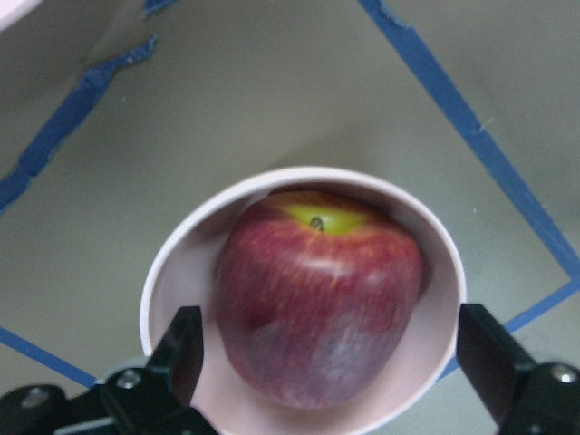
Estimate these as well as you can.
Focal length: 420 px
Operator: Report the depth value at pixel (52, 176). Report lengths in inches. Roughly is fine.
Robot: 7 in
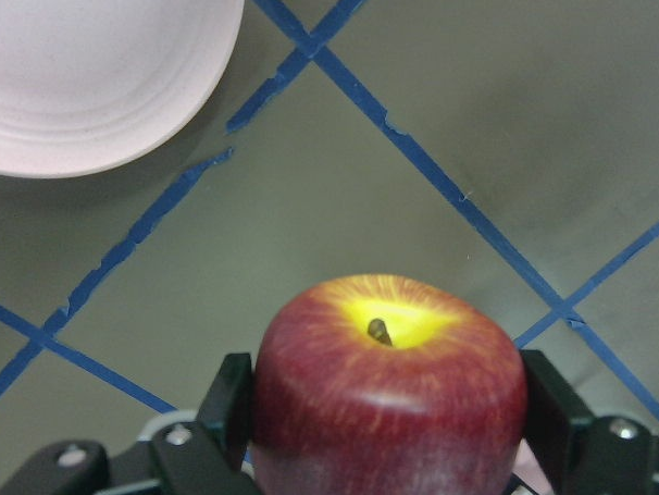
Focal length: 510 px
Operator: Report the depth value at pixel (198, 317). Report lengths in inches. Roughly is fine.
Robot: 13 in
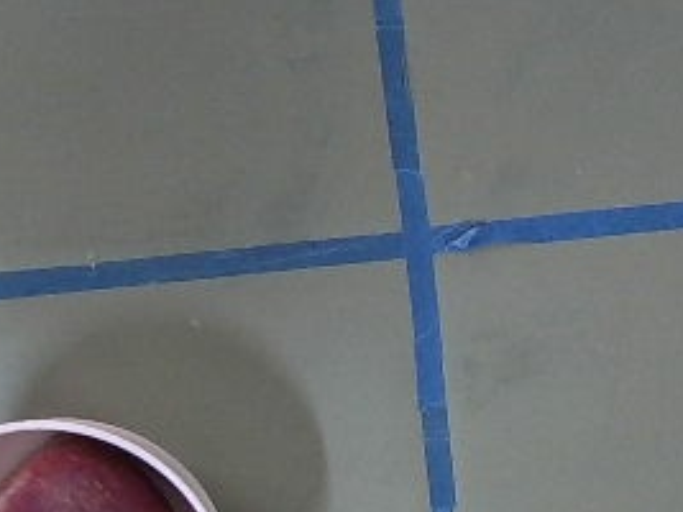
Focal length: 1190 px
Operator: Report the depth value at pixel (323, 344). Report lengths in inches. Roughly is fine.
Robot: 17 in
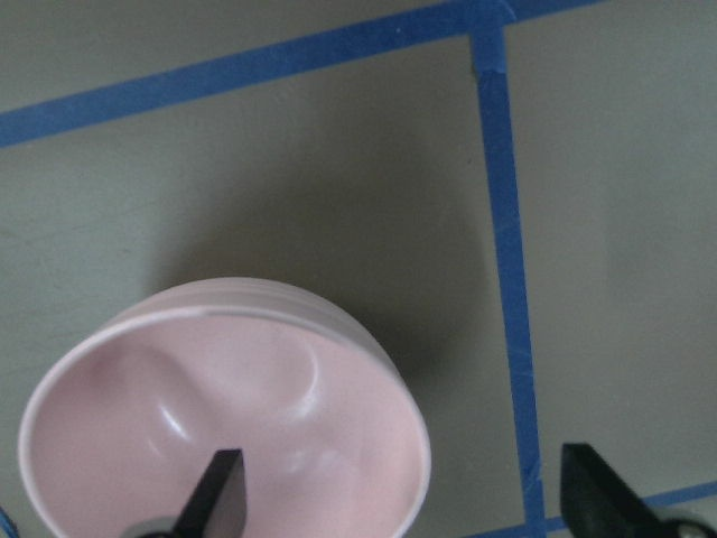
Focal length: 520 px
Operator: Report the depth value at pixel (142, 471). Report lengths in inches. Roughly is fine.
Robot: 7 in
